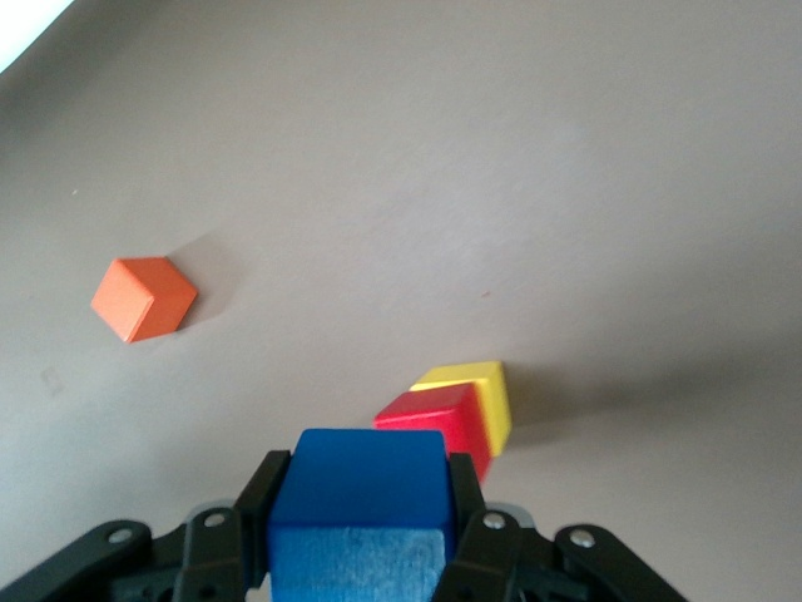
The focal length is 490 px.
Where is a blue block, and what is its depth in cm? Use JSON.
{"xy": [360, 527], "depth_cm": 11.7}
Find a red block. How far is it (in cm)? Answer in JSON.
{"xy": [449, 410], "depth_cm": 24.4}
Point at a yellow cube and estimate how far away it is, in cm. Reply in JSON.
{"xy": [485, 375], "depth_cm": 30.6}
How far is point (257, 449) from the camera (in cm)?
41.5
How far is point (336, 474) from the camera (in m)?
0.136
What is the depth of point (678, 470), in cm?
30.6
